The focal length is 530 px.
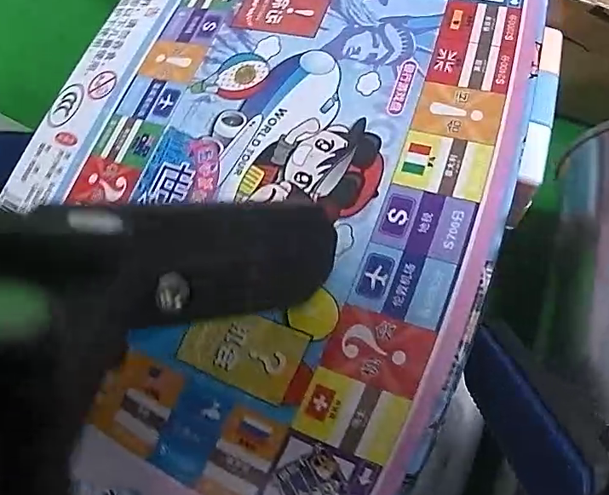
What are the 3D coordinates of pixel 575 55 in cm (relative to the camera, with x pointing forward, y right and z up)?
(16.7, 10.3, 6.6)

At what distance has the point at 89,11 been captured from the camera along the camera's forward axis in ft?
0.893

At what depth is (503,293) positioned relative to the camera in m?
0.194

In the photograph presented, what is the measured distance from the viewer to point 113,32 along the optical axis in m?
0.145

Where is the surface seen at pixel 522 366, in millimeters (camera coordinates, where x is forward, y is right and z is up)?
(90, 41, -23)

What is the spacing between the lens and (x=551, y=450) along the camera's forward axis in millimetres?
74

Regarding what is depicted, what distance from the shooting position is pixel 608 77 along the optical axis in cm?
17.0

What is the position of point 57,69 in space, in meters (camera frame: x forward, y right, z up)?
(0.263, -0.140, 0.099)

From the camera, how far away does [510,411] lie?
0.088 meters

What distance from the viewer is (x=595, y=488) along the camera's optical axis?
0.063 metres

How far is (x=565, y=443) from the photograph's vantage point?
7.2 cm

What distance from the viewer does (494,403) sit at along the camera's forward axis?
0.095 m
